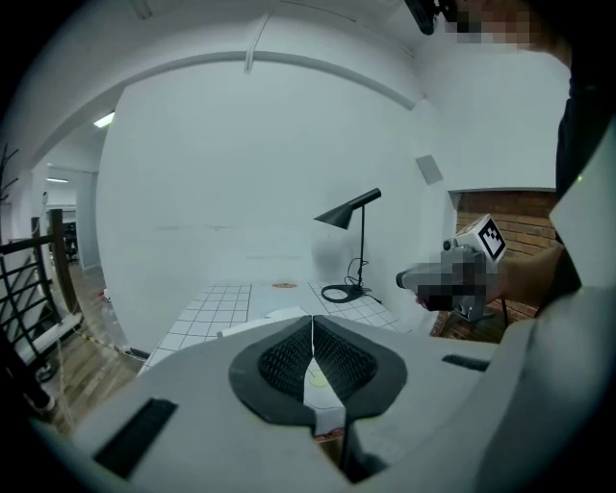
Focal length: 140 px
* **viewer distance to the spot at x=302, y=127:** 68 cm.
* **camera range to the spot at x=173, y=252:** 61 cm.
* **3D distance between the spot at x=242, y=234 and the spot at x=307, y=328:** 70 cm.
